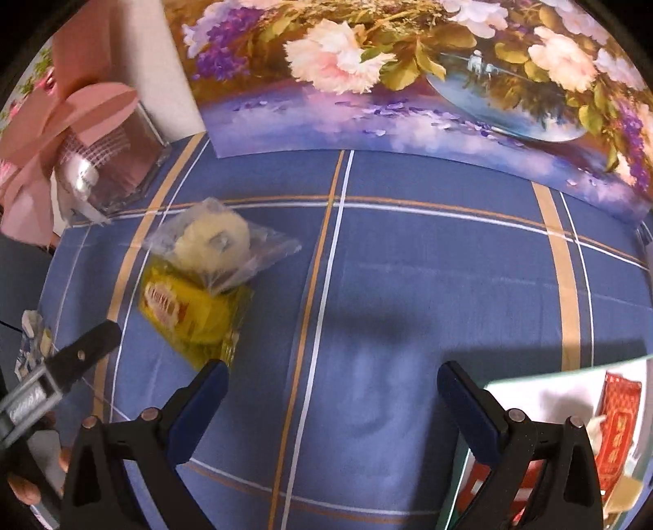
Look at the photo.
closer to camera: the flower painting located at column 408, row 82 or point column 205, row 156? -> flower painting located at column 408, row 82
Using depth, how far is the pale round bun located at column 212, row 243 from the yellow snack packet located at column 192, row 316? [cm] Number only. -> 4.7
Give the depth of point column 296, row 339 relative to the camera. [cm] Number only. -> 16.1
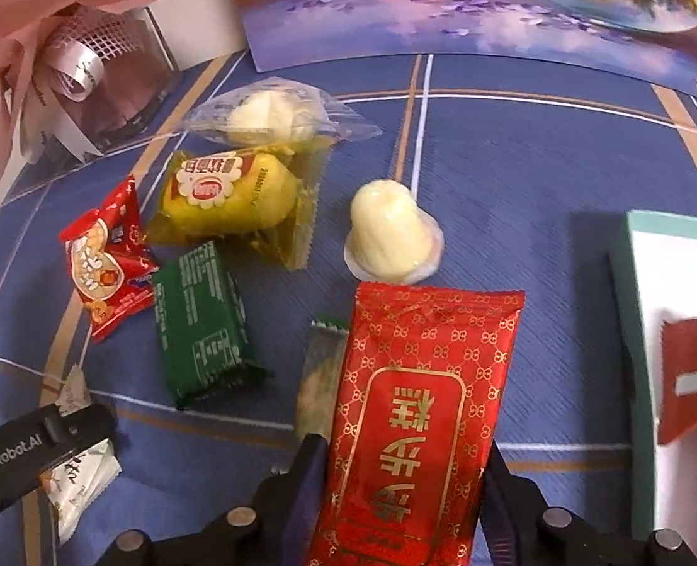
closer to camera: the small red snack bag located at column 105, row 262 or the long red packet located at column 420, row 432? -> long red packet
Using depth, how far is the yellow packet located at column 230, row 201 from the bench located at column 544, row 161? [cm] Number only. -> 17.2
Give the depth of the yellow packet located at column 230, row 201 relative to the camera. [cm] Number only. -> 18.3
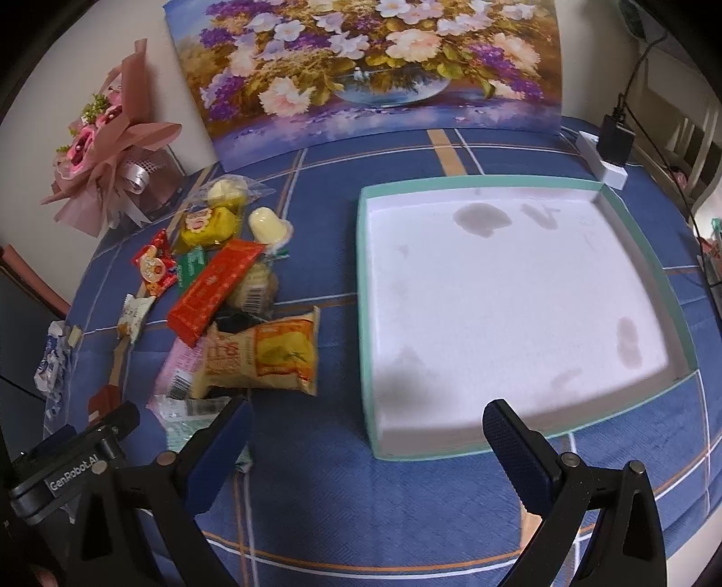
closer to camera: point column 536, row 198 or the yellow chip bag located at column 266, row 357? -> yellow chip bag located at column 266, row 357
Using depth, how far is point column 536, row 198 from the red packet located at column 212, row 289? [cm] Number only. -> 33.7
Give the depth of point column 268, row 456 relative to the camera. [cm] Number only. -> 17.6
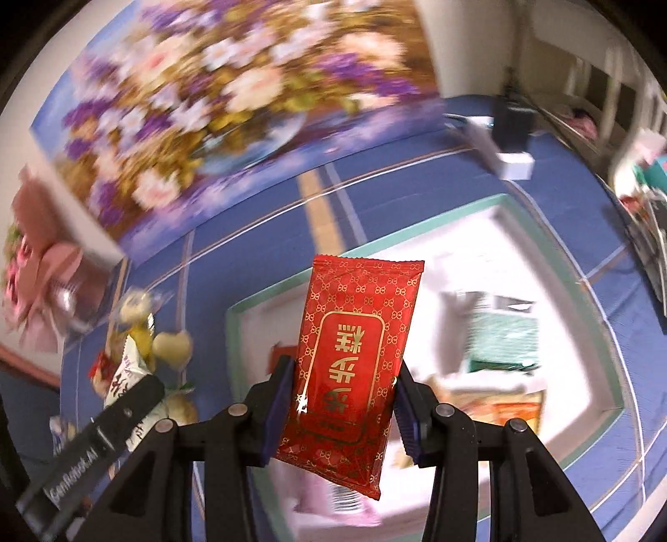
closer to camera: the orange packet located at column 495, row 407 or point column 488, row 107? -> orange packet located at column 495, row 407
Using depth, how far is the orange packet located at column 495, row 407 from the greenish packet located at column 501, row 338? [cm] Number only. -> 4.7
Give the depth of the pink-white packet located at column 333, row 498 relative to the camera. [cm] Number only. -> 12.8
